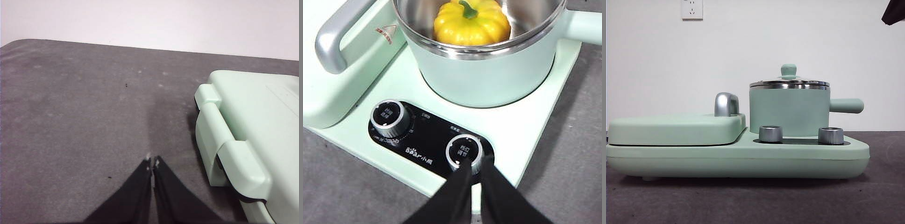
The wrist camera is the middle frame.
Looking at this photo, what's the depth of the small steamer at (483, 71)? (Unit: metres) Return JSON.
=> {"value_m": 0.255}
Depth of the yellow pumpkin at (471, 21) from the viewer? (Unit: metres) Return JSON.
=> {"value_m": 0.303}
Does the gap between the lens and pixel (521, 129) exceed 0.2 metres? Return JSON.
=> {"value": true}
Check if pixel (595, 29) is closer to camera than pixel (496, 11). Return JSON.
=> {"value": true}
What's the front-to-back distance from pixel (331, 93) to pixel (601, 55), relative to the camera? (Unit: metres) Return JSON.
=> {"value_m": 0.071}
If I'm looking through this camera, how far away is pixel (420, 165)? (Unit: metres) Return JSON.
=> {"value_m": 0.291}
